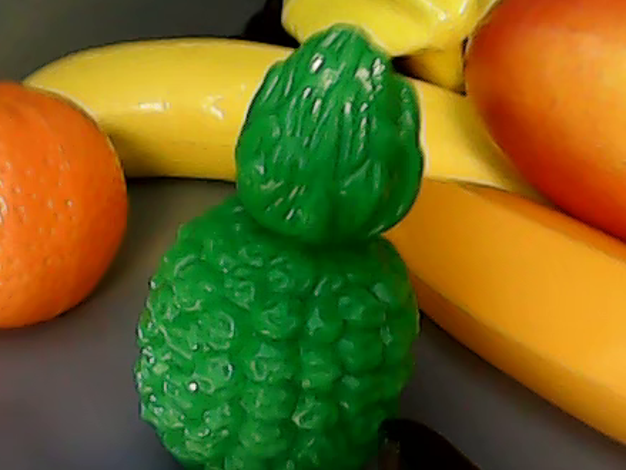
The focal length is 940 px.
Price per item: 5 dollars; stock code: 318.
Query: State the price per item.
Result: 5 dollars
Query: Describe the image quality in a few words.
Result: slightly soft and grainy, with glossy highlights
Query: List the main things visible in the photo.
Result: green pineapple, orange, banana, other yellow and orange-red fruits
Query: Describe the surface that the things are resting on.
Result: a plain dark grey surface
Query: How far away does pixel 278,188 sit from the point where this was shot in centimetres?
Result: The depth is 11.8 cm.
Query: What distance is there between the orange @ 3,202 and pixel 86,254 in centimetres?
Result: Approximately 1.9 cm.
